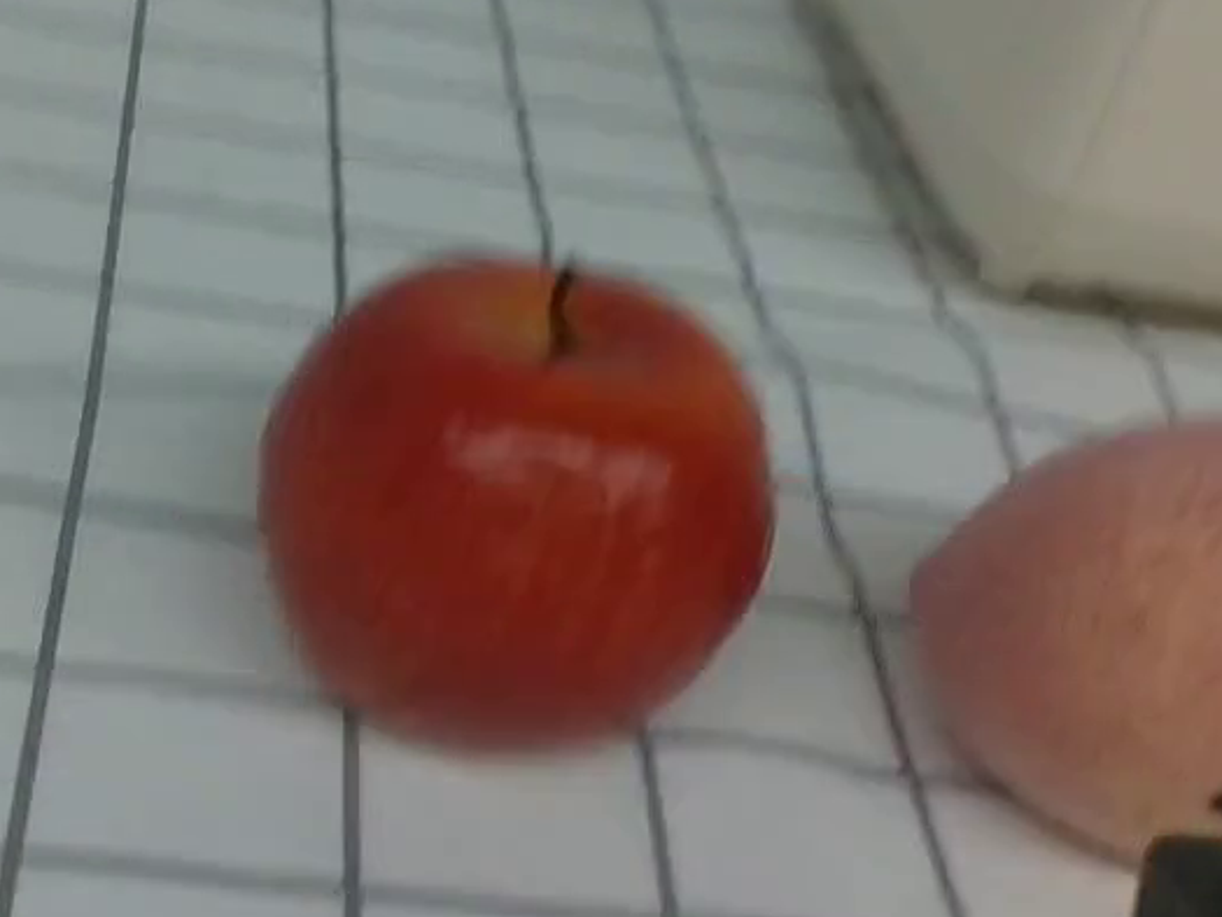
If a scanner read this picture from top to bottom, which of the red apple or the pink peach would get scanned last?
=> the pink peach
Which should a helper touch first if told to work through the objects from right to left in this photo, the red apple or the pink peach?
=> the pink peach
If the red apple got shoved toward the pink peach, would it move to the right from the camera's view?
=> yes
